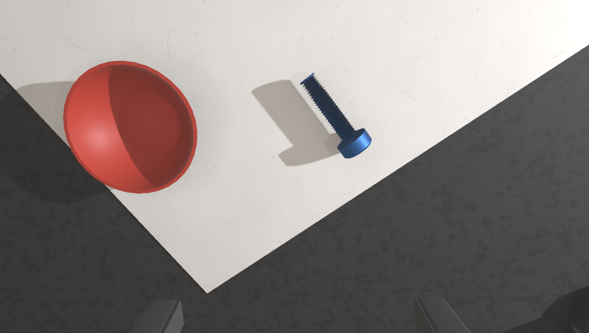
What's the z-distance of the bowl near 130,127 from the camera (centimeters)? Tell me briefly. Answer: Somewhere near 30.5 cm.
Figure out whether pixel 237,286 or the bolt near 337,120 is nearer the camera. Tell me briefly. Answer: The bolt near 337,120, I think.
What distance separates pixel 485,212 from the camera (centimeters)? Tell me briefly. Answer: It's about 32.8 cm away.
